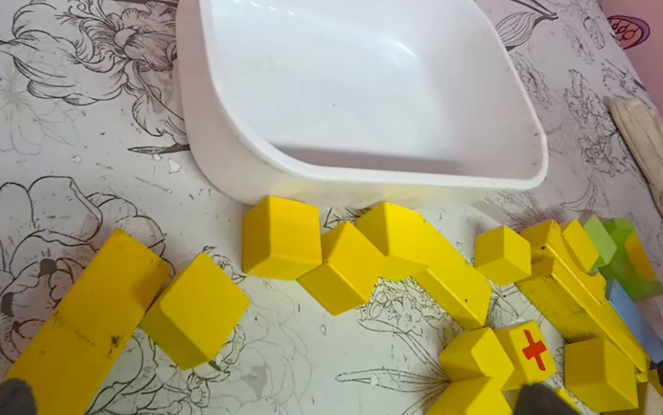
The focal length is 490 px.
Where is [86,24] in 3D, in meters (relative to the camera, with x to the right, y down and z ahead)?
(-0.135, -0.094, 0.244)

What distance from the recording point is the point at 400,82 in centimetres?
38.3

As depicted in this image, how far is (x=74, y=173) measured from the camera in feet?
0.706

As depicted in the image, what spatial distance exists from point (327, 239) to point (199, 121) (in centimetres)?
8.9

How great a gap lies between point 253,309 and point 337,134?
0.126 meters

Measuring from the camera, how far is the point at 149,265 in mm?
207

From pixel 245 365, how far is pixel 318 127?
0.145 metres

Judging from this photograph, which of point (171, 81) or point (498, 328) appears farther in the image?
point (498, 328)

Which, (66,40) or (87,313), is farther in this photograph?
(66,40)

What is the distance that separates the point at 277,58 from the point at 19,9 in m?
0.154

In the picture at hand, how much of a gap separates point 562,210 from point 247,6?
0.315m

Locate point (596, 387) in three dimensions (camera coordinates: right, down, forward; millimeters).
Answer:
(165, 103, 350)

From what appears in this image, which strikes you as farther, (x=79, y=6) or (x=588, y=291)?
(x=588, y=291)

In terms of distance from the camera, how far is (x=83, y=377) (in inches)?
7.07

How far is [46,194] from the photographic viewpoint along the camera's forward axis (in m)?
0.205

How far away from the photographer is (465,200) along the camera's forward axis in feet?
1.068

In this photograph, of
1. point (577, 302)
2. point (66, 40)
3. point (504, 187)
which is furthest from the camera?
point (577, 302)

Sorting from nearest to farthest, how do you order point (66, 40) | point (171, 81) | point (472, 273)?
point (66, 40), point (171, 81), point (472, 273)

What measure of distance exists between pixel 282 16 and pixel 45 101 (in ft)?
0.556

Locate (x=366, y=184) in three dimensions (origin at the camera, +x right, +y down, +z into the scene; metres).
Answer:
(0.015, -0.011, 0.232)

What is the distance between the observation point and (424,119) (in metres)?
0.382

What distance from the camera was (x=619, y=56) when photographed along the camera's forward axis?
710mm

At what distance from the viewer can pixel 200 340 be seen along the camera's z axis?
19.6 cm
